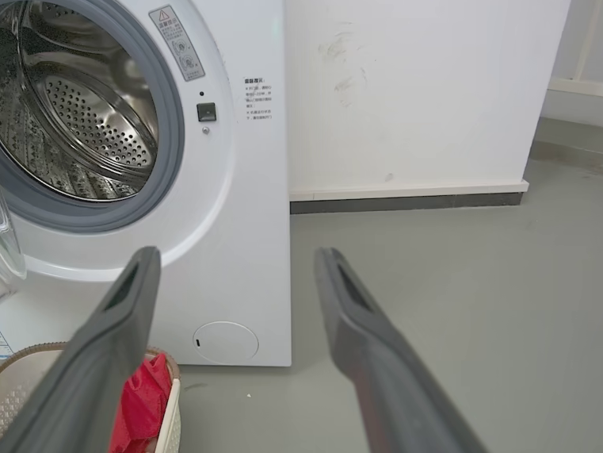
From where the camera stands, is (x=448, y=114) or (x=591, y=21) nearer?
(x=448, y=114)

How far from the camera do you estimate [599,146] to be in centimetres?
146.2

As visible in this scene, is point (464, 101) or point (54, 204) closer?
point (54, 204)

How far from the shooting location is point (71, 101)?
0.781m

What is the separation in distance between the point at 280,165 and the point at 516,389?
0.571 metres

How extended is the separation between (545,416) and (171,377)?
1.955 feet

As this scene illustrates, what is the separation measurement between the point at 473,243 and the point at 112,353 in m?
1.121

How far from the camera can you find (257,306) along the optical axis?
2.032 ft

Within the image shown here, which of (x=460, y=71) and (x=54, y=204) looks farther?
(x=460, y=71)

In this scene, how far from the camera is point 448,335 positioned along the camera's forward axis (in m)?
0.821

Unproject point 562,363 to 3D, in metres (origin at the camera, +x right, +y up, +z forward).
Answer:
(0.462, -0.247, 0.768)

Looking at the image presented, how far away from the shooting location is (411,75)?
104.3cm

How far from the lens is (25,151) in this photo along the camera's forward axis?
606mm

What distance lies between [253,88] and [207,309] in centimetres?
35.6

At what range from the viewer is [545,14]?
1.003 meters

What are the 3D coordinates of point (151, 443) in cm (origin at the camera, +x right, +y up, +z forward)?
(-22.0, -32.3, 53.6)

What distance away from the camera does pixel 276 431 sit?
2.062ft

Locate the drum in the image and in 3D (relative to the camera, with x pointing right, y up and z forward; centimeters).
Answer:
[74, 105], at (-49.5, 26.8, 78.7)
